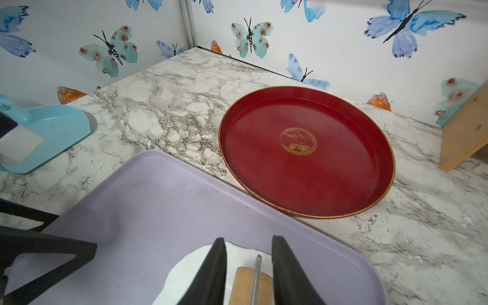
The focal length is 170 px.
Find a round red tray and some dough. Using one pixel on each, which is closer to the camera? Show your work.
Round red tray: pixel (307, 153), depth ≈ 31.3 cm
Dough: pixel (241, 256), depth ≈ 20.8 cm
Depths: 20.8 < 31.3
Answer: dough
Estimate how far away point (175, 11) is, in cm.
58.4
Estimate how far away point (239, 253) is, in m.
0.21
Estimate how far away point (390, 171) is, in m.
0.26
